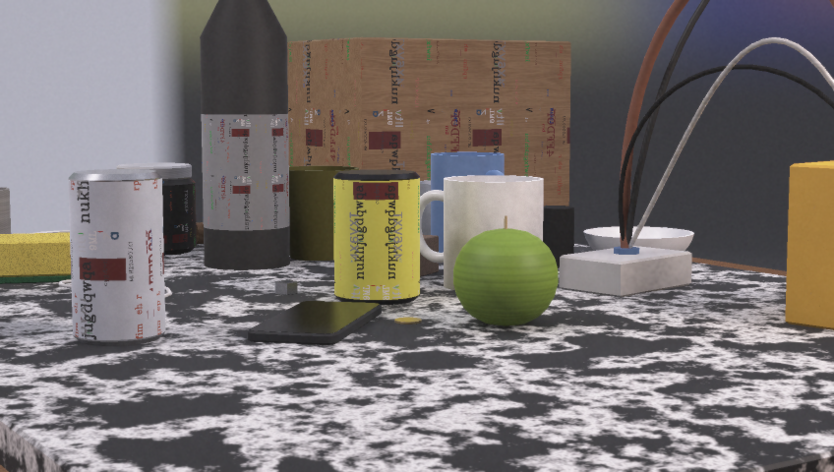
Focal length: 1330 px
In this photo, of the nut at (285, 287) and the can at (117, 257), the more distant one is the nut.
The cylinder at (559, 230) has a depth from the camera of 1.34 metres.
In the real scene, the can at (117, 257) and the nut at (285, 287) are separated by 0.26 metres, point to point.
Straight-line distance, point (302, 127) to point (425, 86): 0.40 metres.
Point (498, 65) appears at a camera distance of 3.65 metres.
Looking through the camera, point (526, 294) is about 0.99 metres away.
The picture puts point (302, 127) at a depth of 3.71 metres.
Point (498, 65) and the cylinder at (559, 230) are 2.36 metres apart.
